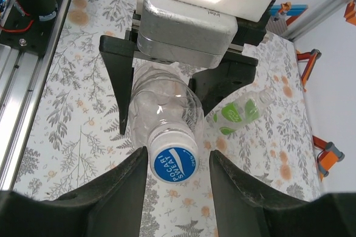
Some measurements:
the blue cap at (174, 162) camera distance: 13.9cm
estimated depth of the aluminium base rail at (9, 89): 39.1cm
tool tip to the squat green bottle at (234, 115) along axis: 24.2cm
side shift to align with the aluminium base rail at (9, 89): left by 28.2cm
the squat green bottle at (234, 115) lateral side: right
